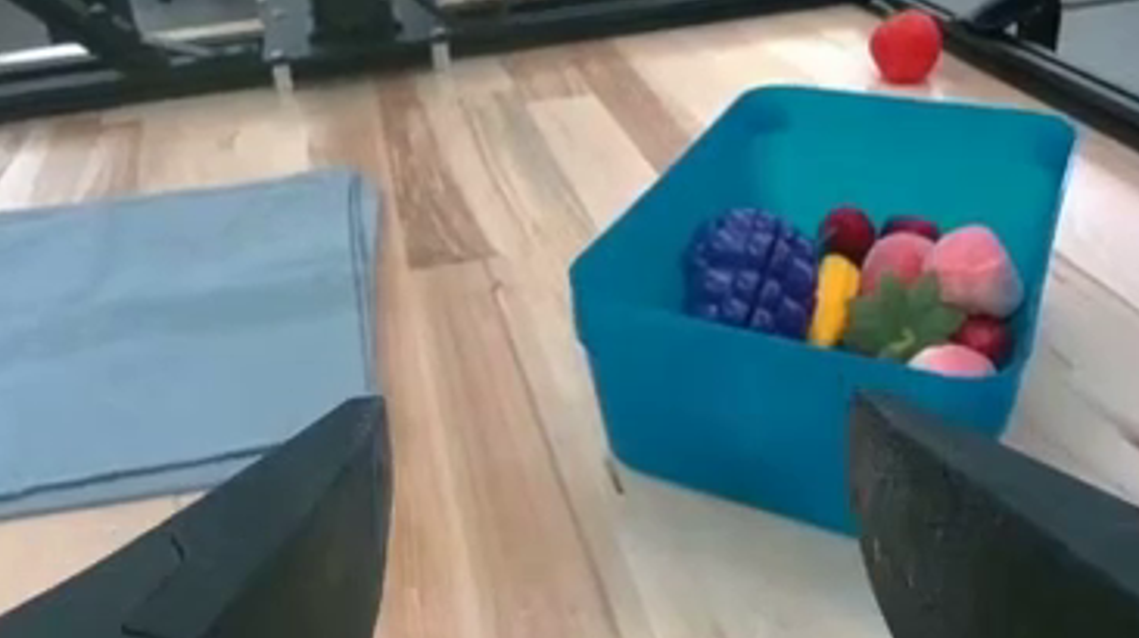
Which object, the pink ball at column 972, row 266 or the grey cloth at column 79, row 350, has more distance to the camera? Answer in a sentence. Of the two, the pink ball at column 972, row 266 and the grey cloth at column 79, row 350, the farther is the grey cloth.
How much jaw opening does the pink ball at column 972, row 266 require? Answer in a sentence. Measured across, the pink ball at column 972, row 266 comes to 1.0 inches.
